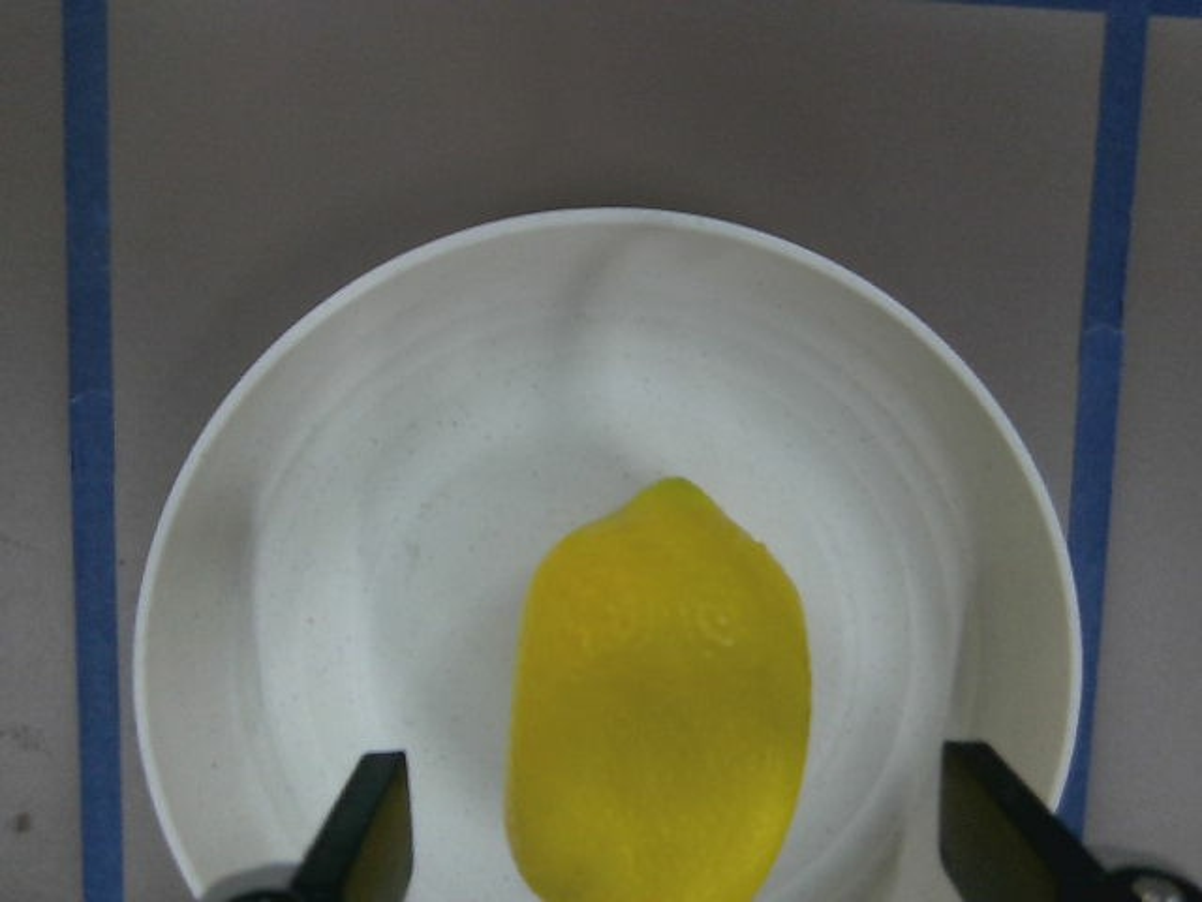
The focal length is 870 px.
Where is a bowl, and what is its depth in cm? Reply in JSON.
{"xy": [491, 389], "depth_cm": 19.6}
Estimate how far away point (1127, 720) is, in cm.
21.2
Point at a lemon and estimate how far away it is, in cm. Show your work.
Location: (662, 694)
Endpoints: (517, 685), (807, 701)
Apparent size = √((807 − 517)² + (701 − 685)²) = 290 px
True size ≈ 5.1 cm
Distance from the camera = focal length × true size / apparent size = 870 × 5.1 / 290 = 15.3 cm
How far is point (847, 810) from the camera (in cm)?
20.9
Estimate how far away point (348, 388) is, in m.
0.187
